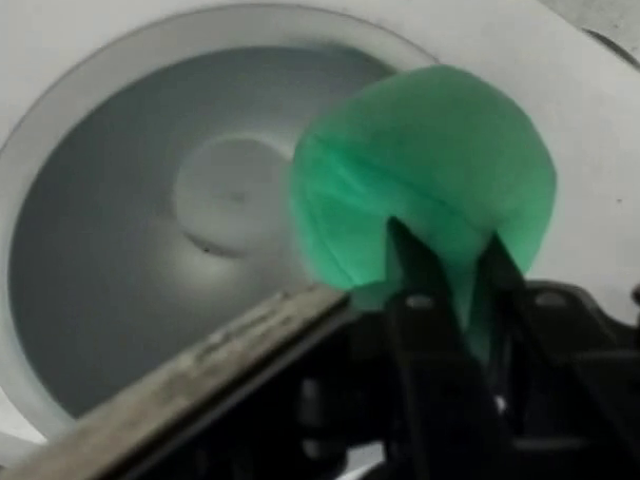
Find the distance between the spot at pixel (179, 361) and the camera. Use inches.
4.4
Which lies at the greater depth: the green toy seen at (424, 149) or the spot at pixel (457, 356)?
green toy seen at (424, 149)
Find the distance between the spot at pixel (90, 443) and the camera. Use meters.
0.096
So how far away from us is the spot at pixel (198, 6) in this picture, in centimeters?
19.8
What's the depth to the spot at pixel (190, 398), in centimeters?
10.4
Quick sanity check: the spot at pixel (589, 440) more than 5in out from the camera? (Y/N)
N
